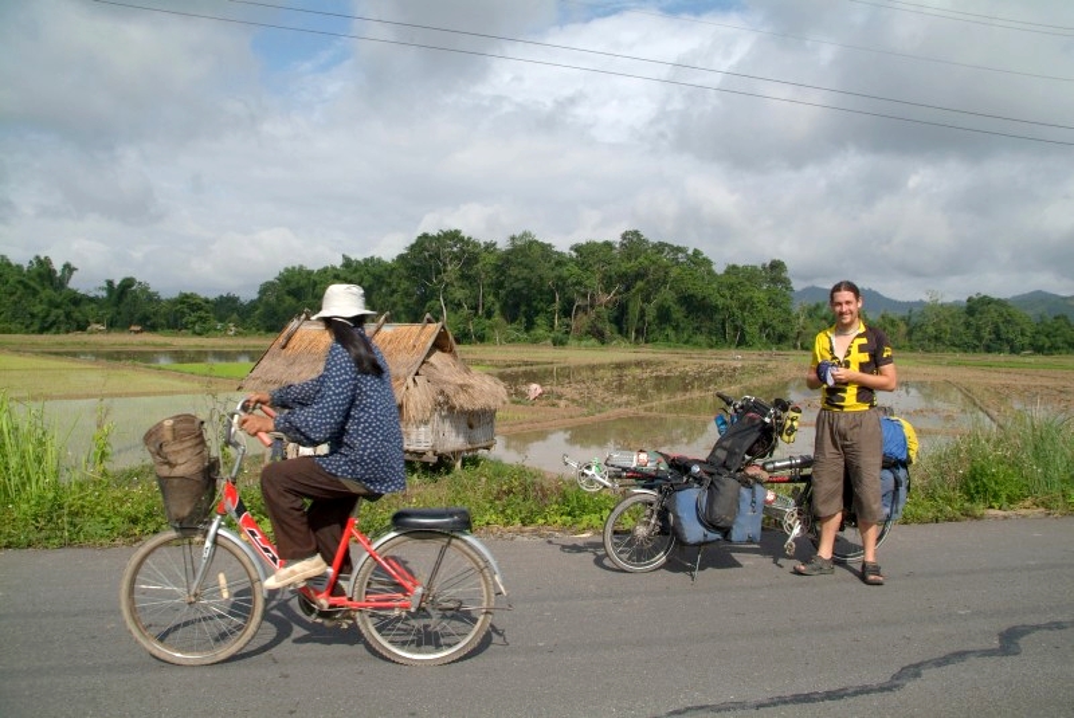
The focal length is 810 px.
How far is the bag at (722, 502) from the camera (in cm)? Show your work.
Edge pixels: (720, 474), (720, 531)
True span: about 33.9 cm
Span in pixels = 531 - 474 = 57 px
Distance from the camera = focal length * true span / span in pixels = 810 * 33.9 / 57 = 481.7 cm
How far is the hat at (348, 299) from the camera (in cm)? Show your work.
Edge pixels: (313, 315), (375, 314)
True span: about 26.9 cm
Span in pixels = sqrt((375 - 313)^2 + (315 - 314)^2) = 62 px
Distance from the camera = focal length * true span / span in pixels = 810 * 26.9 / 62 = 351.4 cm
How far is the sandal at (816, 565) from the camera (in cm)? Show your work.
Edge pixels: (793, 569), (834, 564)
True span: about 26.2 cm
Span in pixels = sqrt((834 - 793)^2 + (569 - 564)^2) = 41 px
Distance from the camera = focal length * true span / span in pixels = 810 * 26.2 / 41 = 517.6 cm
